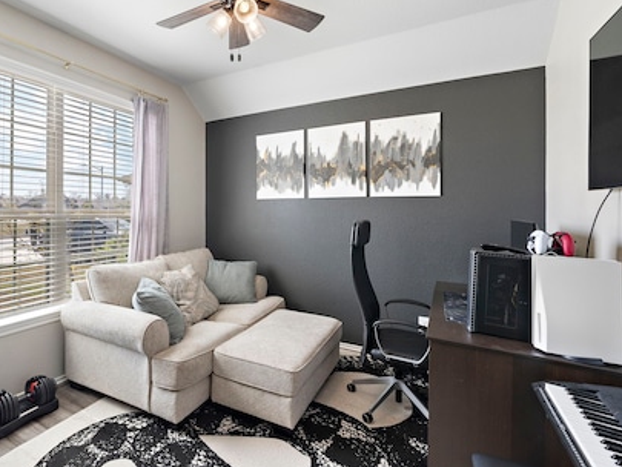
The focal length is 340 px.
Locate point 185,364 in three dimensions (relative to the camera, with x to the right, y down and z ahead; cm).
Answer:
(-78, 78, 203)

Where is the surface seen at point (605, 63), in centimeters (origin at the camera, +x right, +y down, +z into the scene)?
(115, -70, 160)

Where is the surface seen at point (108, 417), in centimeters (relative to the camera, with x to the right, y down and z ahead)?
(-132, 117, 209)

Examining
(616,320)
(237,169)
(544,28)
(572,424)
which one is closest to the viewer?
(572,424)

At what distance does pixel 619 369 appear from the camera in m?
1.57

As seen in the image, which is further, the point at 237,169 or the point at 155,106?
the point at 237,169

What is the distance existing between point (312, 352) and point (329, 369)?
52cm

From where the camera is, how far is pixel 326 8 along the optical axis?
2.30 meters

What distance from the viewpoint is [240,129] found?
12.3ft

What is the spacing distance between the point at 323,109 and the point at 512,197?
1749 mm

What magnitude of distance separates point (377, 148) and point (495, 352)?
6.79 ft

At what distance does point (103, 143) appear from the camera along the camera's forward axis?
2701 mm

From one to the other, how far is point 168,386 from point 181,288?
900mm

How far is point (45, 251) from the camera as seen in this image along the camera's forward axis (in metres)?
2.29

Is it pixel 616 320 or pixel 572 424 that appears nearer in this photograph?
pixel 572 424

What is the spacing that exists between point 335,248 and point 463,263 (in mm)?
1058

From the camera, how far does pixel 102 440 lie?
6.17 feet

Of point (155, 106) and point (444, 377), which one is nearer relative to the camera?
point (444, 377)

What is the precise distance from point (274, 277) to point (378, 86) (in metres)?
2.15

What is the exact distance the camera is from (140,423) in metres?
2.08

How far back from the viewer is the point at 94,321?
82.9 inches

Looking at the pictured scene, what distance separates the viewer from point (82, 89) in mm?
2410

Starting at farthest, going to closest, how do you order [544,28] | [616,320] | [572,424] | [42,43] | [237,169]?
[237,169]
[544,28]
[42,43]
[616,320]
[572,424]
